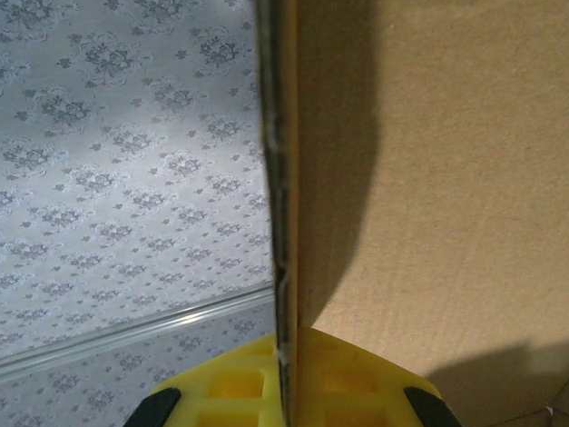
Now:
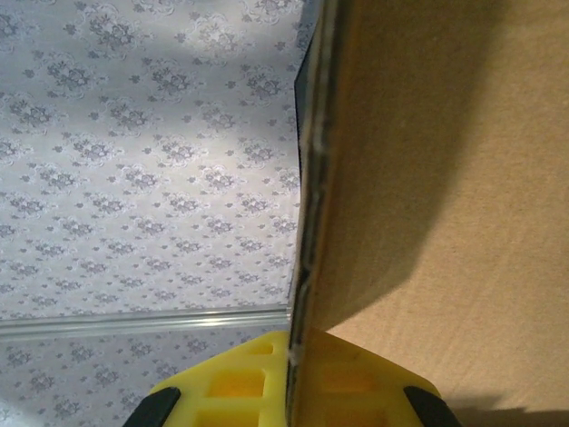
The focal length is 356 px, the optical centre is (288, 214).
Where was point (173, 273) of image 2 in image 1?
[150, 276]
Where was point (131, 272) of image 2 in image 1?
[102, 284]
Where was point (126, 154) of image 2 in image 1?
[72, 156]
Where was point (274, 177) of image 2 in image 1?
[243, 152]
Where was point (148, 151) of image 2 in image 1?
[97, 147]
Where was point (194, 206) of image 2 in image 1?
[161, 200]
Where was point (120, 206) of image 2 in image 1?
[76, 216]
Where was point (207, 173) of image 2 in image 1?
[170, 161]
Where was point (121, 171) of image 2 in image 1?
[69, 176]
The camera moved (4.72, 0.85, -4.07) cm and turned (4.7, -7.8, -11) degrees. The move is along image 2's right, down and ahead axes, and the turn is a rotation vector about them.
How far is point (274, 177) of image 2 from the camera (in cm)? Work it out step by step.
Match in image 1: (243, 152)
Lens distortion: small
Corrected for the turn = (243, 152) rotated by (-4.7, 7.8, 11) degrees = (301, 179)
Disparity in x = 301 − 274 = 27 px
Pixels from centre = 301 − 288 = 13 px
Depth = (focal length × move right − pixels from centre × move ahead) / disparity = (356 × 4.72 − 13 × (-4.07)) / 27 = (1680.32 − (-52.91)) / 27 = 1733.23 / 27 = 64.2 cm
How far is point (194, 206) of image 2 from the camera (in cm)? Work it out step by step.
Match in image 1: (161, 200)
Lens distortion: small
Corrected for the turn = (161, 200) rotated by (-4.7, 7.8, 11) degrees = (215, 211)
Disparity in x = 215 − 194 = 21 px
Pixels from centre = 215 − 288 = -73 px
Depth = (focal length × move right − pixels from centre × move ahead) / disparity = (356 × 4.72 − (-73) × (-4.07)) / 21 = (1680.32 − 297.11) / 21 = 1383.21 / 21 = 65.9 cm
